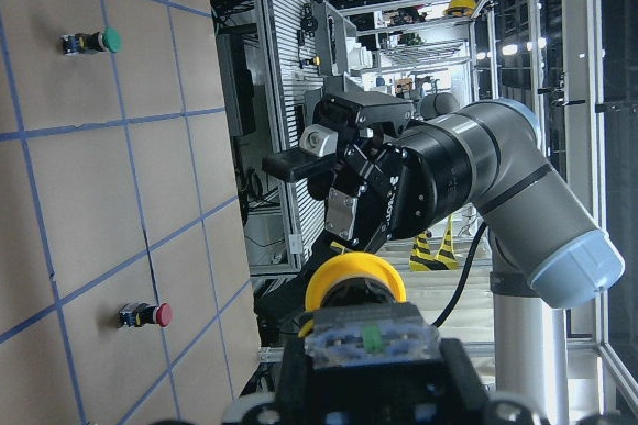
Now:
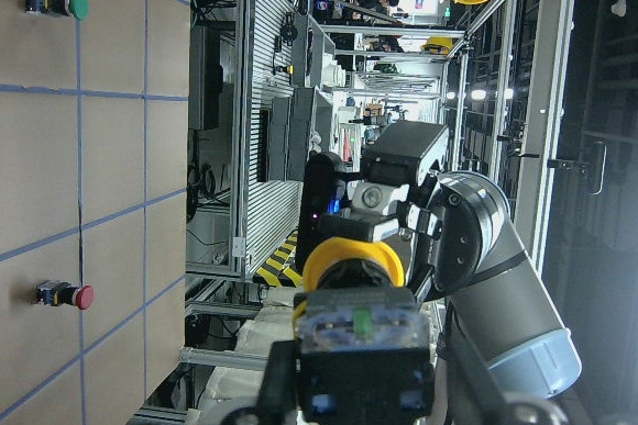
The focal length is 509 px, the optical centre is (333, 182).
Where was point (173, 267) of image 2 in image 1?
[238, 273]
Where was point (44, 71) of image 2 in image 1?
[90, 108]
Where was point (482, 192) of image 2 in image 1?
moved
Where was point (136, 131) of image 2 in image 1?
[183, 148]
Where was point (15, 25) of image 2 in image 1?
[58, 69]
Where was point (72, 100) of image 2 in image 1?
[120, 130]
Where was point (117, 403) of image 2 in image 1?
[209, 409]
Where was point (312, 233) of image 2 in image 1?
moved
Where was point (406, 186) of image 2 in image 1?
moved
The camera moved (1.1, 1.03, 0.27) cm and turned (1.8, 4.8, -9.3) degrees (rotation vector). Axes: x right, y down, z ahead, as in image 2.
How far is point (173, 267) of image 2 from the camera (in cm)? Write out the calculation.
In image 1: (238, 273)
Lens distortion: small
Without the rotation = (238, 273) rotated by (-1.8, -4.8, 9.3) degrees = (177, 271)
Parallax in x = 177 - 173 = 4 px, too small to triangulate
Estimated depth ≈ 127.5 cm
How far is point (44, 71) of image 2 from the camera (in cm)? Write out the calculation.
In image 1: (90, 108)
Lens distortion: small
Without the rotation = (90, 108) rotated by (-1.8, -4.8, 9.3) degrees = (52, 78)
Parallax in x = 52 - 44 = 8 px, too small to triangulate
Estimated depth ≈ 78.4 cm
